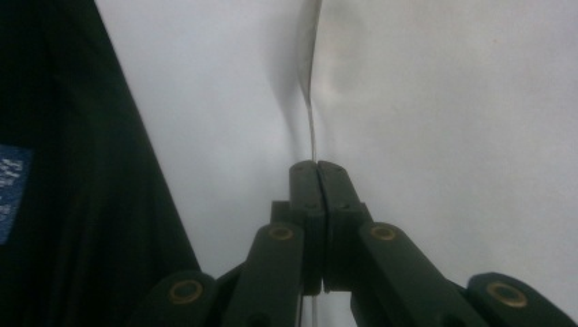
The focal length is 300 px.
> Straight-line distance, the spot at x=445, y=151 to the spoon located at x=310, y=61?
2.7 inches
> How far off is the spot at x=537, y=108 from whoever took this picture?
5.1 inches
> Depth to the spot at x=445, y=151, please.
5.0 inches
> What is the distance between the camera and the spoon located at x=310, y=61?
4.9 inches
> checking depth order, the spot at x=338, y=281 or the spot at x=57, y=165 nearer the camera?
the spot at x=338, y=281
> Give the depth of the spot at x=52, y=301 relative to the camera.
6.2 inches
